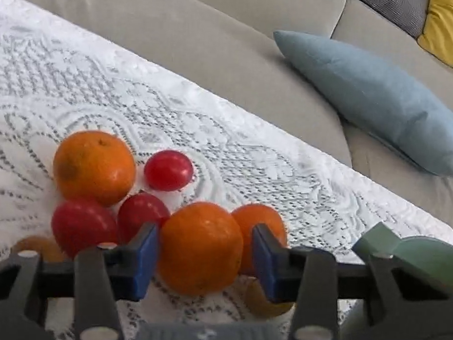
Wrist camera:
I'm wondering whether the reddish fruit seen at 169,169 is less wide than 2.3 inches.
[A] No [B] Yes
B
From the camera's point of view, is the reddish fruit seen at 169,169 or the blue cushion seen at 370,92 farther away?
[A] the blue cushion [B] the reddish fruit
A
